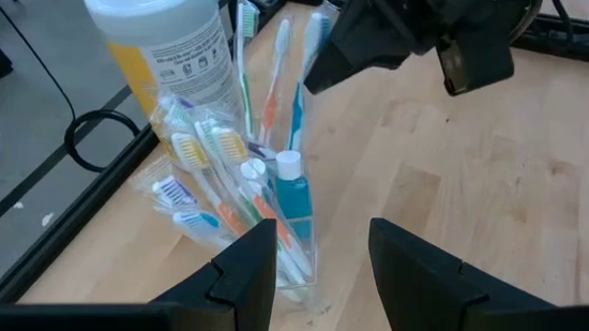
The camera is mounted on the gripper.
Judging by eye, the spot at [553, 262] is 33.7 cm from the camera.
The camera is separated from the white cup at [152, 27] by 26.7 cm.
Measured from the camera, the spot at [36, 43] is 213.9 cm away.
Measured from the camera, the spot at [137, 284] is 35.1 cm away.
The distance of the spot at [553, 262] from the white cup at [152, 27] is about 42.0 cm.
The spot at [471, 181] is at a depth of 39.7 cm.
In camera coordinates, the spot at [316, 118] has a depth of 47.0 cm.
